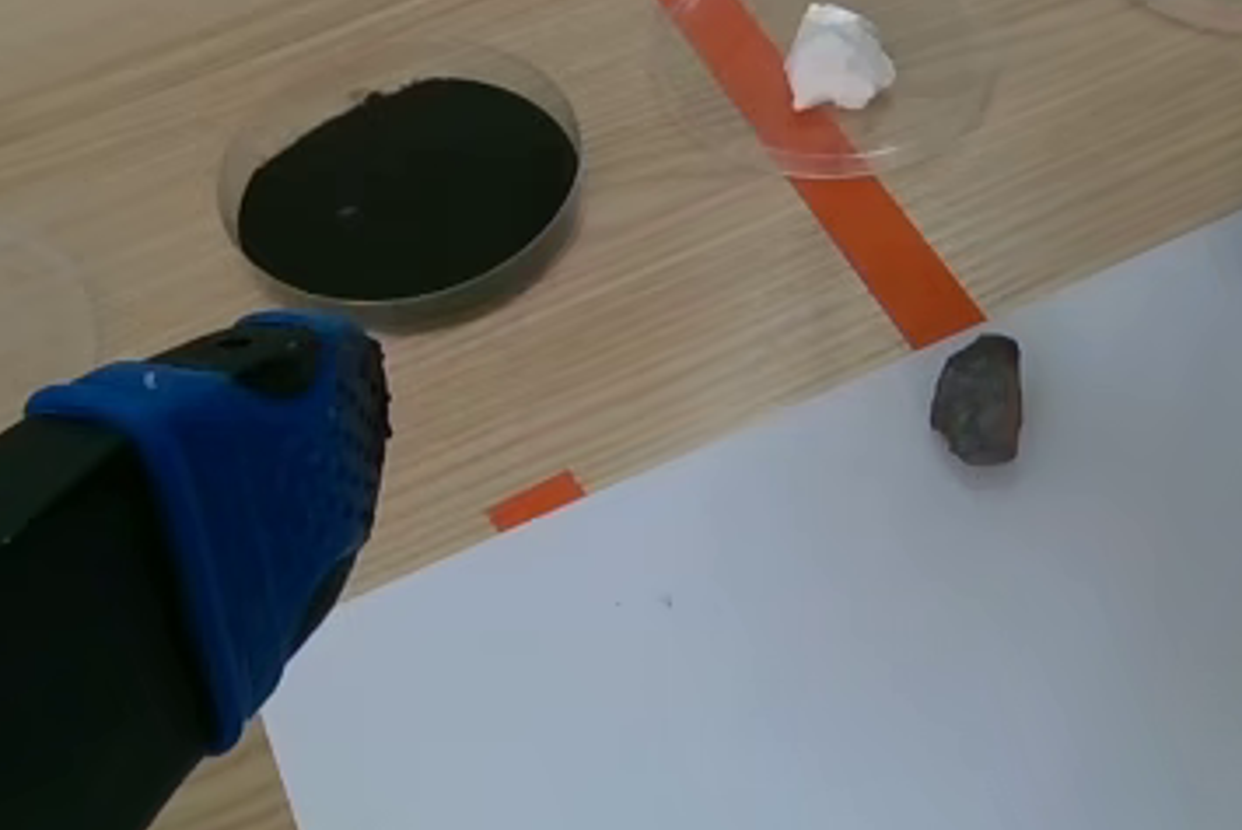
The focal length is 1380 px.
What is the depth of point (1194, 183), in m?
0.351
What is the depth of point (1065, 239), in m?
0.340
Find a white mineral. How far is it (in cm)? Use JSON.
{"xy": [844, 57], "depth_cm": 35.6}
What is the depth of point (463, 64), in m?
0.373
